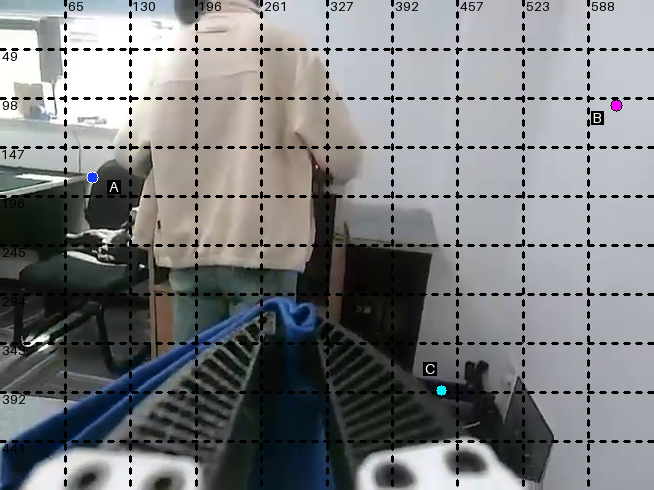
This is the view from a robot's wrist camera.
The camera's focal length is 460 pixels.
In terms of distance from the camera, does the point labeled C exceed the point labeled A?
No
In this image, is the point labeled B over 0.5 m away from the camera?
Yes
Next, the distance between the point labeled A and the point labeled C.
Approx. 1.91 m
